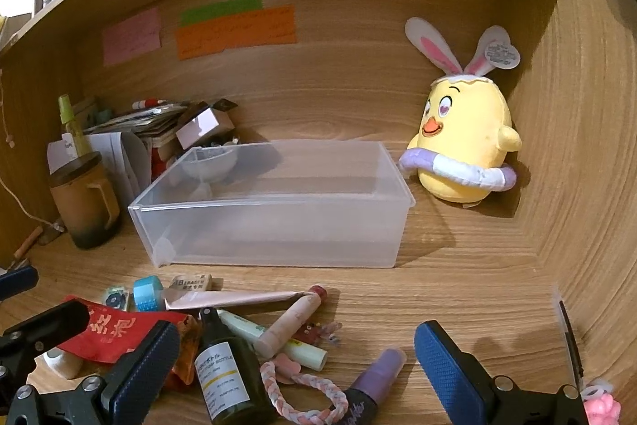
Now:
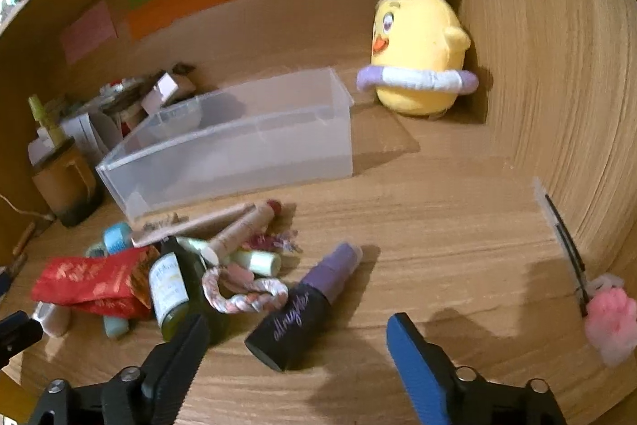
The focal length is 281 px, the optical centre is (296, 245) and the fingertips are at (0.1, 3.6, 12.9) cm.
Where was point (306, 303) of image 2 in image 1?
[361, 411]
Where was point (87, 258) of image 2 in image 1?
[112, 308]
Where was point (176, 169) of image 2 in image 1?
[212, 223]
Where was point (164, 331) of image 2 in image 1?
[217, 424]
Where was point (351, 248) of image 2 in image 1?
[398, 355]
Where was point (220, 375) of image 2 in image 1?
out of view
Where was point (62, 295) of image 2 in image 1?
[83, 347]
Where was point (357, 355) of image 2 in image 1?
out of view
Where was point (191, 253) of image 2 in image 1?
[238, 337]
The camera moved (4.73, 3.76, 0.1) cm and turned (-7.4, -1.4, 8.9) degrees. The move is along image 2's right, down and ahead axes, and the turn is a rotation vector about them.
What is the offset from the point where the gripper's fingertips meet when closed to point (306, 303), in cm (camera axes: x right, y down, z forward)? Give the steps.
Match in image 1: (361, 411)
Lens distortion: too large to triangulate
Depth ≈ 14.0 cm
Right of the camera = (x - centre x) · depth / focal length = (306 - 296) · 14.0 / 281 = 0.5 cm
Down from the camera = (y - centre y) · depth / focal length = (303 - 245) · 14.0 / 281 = 2.9 cm
From the fingertips = (right, down, depth) - fingertips = (0.5, 2.9, 14.0) - (0.1, 3.6, 12.9) = (0.4, -0.7, 1.1) cm
Between the fingers? maybe
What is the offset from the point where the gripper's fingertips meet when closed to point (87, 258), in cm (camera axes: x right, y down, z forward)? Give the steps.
Match in image 1: (112, 308)
Lens distortion: too large to triangulate
Depth ≈ 19.8 cm
Right of the camera ≈ -18.5 cm
Down from the camera ≈ 1.2 cm
From the fingertips = (right, down, depth) - fingertips = (-18.5, 1.2, 19.8) - (0.1, 3.6, 12.9) = (-18.6, -2.4, 6.9) cm
Between the fingers? no
